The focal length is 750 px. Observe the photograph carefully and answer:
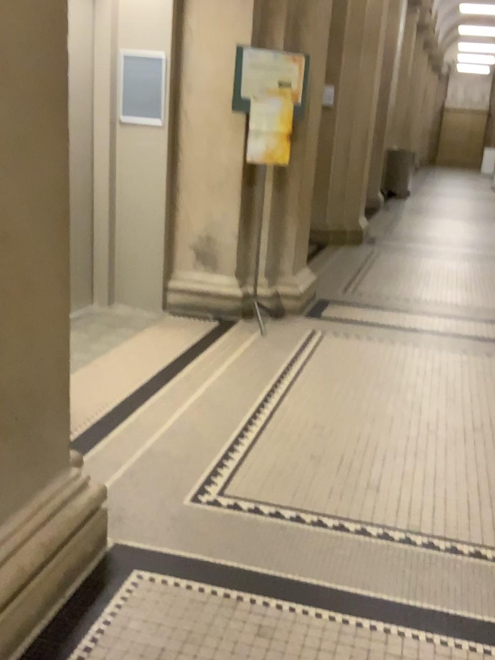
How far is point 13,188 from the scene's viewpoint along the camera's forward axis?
1.84 meters

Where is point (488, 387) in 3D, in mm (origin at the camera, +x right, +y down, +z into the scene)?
(1375, 329, 4227)

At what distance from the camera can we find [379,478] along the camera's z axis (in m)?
3.06

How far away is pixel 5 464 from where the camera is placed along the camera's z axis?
1973mm

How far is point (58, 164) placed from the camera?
2.04 m

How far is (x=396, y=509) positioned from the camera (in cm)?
281

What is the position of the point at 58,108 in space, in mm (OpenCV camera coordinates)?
(-498, -585, 1997)

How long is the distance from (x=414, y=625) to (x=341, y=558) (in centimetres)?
38

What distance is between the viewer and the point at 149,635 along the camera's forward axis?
2037 millimetres

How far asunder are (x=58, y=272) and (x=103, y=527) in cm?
90

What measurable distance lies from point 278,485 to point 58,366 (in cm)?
113

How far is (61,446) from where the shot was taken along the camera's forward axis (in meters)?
2.30

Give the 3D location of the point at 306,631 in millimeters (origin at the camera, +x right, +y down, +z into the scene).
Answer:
(168, 860, 2094)

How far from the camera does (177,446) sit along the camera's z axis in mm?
3226

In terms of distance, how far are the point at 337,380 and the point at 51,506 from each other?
229 centimetres

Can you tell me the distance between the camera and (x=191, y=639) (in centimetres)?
203
